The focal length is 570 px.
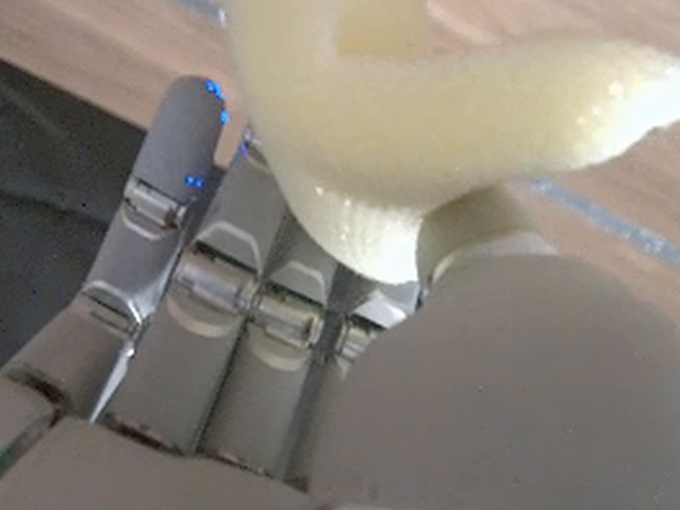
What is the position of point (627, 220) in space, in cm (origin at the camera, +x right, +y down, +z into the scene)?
(14.0, -1.3, 30.9)

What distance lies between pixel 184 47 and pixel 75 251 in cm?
22.9

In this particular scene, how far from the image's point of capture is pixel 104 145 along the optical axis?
0.482 metres

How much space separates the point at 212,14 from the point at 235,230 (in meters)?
0.201

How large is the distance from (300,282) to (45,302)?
43.0 centimetres

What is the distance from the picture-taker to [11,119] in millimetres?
463

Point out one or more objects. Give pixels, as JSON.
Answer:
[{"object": "pale yellow sponge", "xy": [431, 106]}]

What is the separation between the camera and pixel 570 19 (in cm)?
19.5

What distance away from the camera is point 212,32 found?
294mm

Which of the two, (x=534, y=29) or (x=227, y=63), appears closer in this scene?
(x=534, y=29)

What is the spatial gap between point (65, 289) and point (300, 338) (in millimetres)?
426

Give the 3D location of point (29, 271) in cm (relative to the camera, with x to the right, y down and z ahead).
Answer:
(-26.5, 1.3, 46.1)

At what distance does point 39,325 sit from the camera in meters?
0.460

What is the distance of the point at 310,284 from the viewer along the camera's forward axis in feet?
0.364

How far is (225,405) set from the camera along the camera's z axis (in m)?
0.102

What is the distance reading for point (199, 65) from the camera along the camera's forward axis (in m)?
0.332
